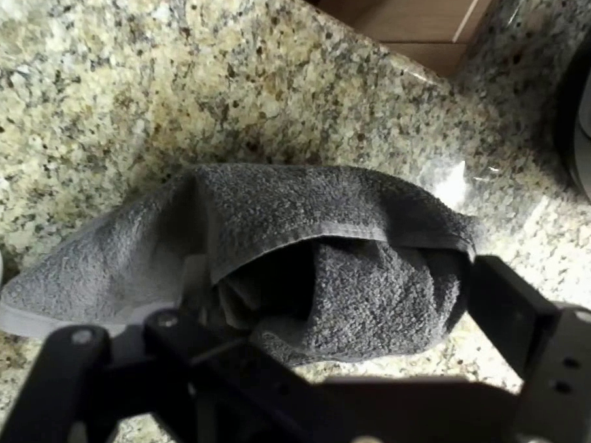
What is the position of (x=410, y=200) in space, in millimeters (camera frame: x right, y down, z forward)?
(75, -13, 322)

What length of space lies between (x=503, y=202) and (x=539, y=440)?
42.1 centimetres

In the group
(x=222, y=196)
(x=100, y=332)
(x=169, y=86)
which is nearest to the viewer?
(x=100, y=332)

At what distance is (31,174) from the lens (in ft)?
1.15

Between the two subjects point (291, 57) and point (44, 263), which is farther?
point (291, 57)

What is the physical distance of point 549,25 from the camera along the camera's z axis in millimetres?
412

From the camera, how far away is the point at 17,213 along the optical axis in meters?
0.36

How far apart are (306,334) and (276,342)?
78mm

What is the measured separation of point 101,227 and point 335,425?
0.974ft

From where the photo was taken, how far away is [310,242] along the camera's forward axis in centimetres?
32.3

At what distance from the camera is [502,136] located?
43.7 cm

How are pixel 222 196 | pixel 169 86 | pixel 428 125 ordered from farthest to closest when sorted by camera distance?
pixel 428 125, pixel 169 86, pixel 222 196

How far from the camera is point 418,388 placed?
0.10 meters

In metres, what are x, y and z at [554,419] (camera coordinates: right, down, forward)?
(0.040, 0.031, 0.079)

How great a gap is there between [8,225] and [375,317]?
0.937ft

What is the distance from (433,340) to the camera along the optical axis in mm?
307

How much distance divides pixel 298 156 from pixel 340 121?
0.145ft

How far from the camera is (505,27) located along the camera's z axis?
40.6cm

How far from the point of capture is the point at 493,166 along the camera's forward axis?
0.45 metres

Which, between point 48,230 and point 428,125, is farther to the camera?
point 428,125

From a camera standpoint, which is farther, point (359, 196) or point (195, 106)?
point (195, 106)

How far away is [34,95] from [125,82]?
6.5cm

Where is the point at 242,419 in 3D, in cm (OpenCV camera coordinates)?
(-1.0, 3.5, 8.5)
